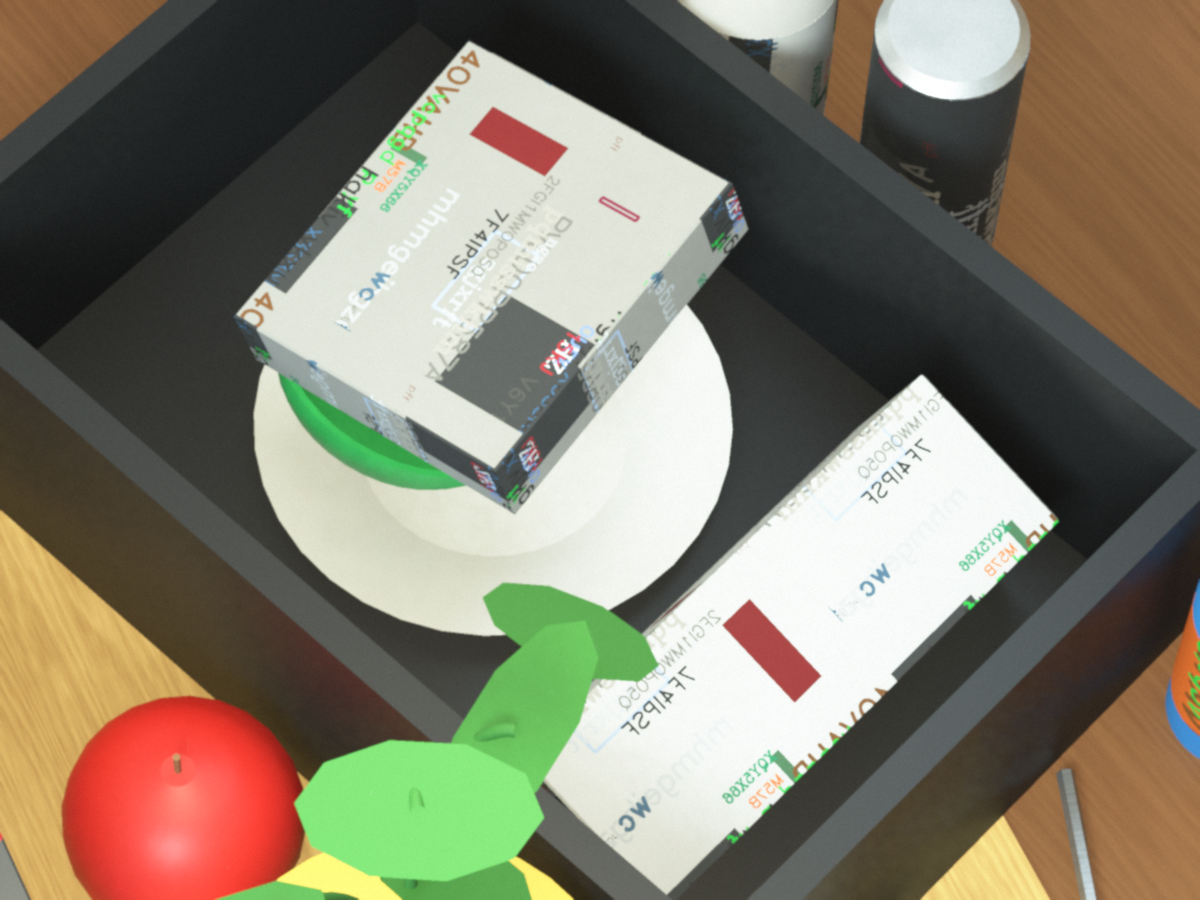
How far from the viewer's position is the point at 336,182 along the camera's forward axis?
1.722 meters

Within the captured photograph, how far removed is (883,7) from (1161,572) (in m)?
0.217

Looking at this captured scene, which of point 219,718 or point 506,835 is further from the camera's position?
point 219,718

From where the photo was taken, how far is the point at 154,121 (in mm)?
1641

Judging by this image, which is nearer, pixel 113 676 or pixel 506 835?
pixel 506 835

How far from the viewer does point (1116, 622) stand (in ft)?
5.102

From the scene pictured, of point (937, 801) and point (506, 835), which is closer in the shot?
point (506, 835)

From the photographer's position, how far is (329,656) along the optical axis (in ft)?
4.933

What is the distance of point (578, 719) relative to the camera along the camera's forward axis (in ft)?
4.052

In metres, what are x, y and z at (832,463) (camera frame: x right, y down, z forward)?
(0.077, 0.004, 1.572)

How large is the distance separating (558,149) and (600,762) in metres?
0.216

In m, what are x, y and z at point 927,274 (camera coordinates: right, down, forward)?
(0.111, -0.059, 1.598)

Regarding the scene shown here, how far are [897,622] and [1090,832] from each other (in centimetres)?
11.0

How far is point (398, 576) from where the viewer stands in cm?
163.2

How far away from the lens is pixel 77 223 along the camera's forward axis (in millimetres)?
1645

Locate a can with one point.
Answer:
[948,100]

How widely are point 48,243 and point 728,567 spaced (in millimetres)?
272

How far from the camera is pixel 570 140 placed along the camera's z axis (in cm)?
159.9
